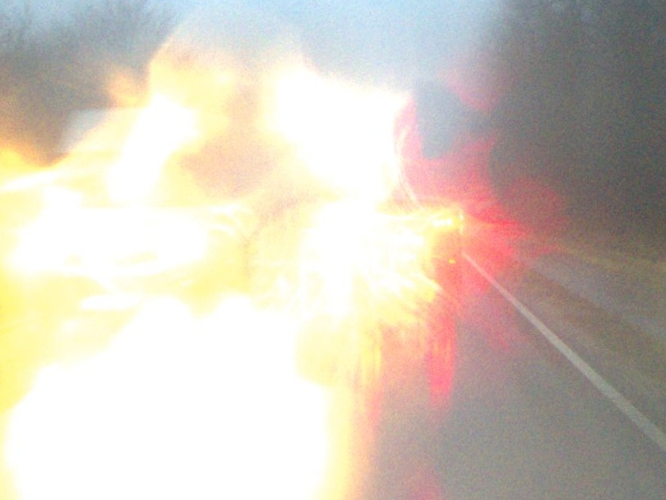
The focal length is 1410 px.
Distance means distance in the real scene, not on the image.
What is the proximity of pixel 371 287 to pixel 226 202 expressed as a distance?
4229 mm

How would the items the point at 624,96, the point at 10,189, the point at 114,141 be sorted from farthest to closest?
1. the point at 624,96
2. the point at 10,189
3. the point at 114,141

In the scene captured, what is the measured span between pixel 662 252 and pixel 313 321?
35.2 ft

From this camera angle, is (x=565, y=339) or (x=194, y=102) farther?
(x=194, y=102)

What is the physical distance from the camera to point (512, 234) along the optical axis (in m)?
21.1

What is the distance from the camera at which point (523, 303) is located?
68.6ft

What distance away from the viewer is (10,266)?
3600 centimetres

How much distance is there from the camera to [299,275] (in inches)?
841

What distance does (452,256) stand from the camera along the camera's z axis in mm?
21212

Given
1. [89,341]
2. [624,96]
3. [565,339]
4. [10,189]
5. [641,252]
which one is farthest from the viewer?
[624,96]

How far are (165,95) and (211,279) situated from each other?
2.70 metres

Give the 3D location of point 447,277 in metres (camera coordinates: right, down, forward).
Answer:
(1.73, 0.39, 21.28)

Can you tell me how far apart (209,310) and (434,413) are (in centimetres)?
520

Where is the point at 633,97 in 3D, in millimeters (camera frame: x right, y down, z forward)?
(13068, -6326, 60707)

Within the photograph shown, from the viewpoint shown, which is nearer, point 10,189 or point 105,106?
point 105,106

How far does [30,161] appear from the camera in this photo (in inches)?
1417

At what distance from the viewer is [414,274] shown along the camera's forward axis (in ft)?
69.8

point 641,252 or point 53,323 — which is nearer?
point 641,252

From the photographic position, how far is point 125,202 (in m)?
17.4

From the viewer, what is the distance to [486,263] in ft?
69.8

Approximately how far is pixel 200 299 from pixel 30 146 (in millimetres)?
19928

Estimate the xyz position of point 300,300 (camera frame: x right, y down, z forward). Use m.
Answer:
(-0.48, 0.72, 21.30)

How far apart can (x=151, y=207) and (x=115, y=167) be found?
1430 millimetres
